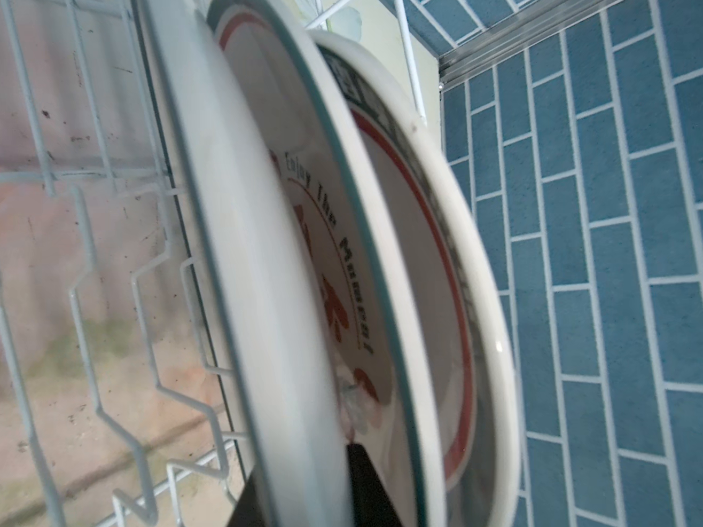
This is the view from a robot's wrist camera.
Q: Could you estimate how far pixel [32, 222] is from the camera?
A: 155 millimeters.
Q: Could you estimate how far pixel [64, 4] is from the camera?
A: 174 millimeters.
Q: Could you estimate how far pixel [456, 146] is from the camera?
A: 566 millimeters.
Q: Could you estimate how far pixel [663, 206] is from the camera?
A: 400 millimeters.
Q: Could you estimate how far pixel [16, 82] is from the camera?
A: 155 millimeters.
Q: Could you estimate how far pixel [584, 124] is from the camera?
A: 458 millimeters.
